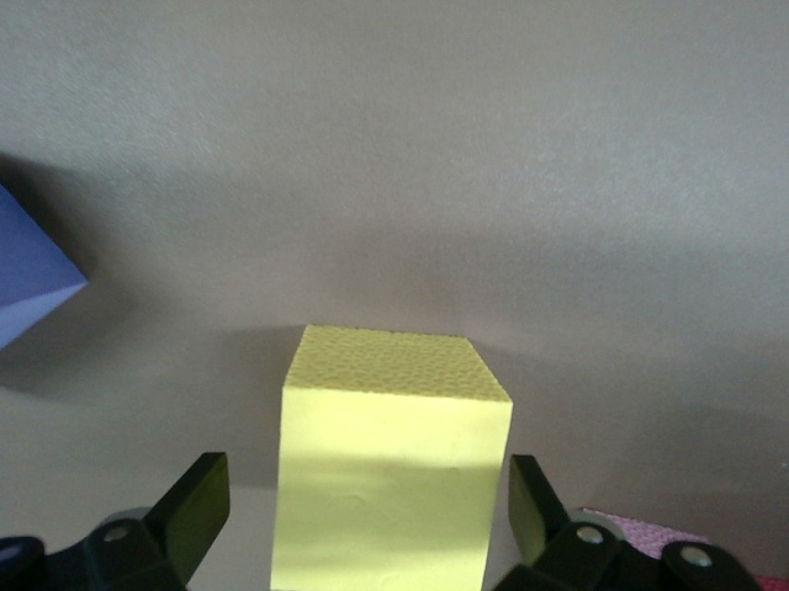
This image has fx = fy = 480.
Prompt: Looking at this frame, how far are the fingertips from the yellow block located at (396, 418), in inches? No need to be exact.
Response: about 2 inches

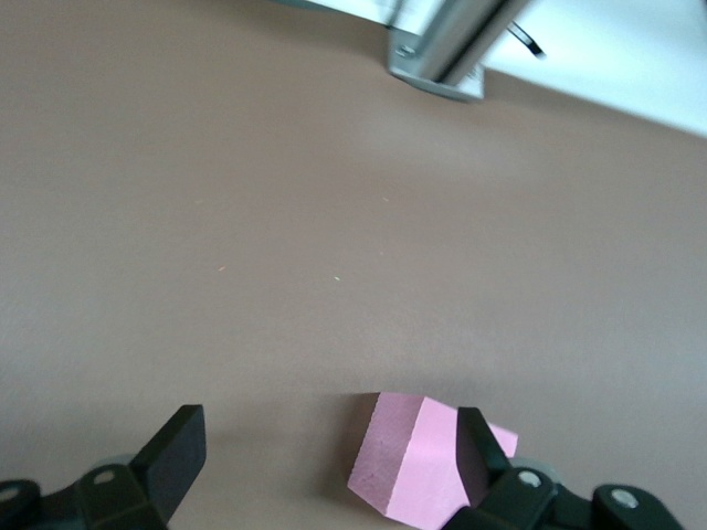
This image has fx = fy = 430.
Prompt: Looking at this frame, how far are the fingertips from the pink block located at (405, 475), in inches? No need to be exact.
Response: about 3 inches

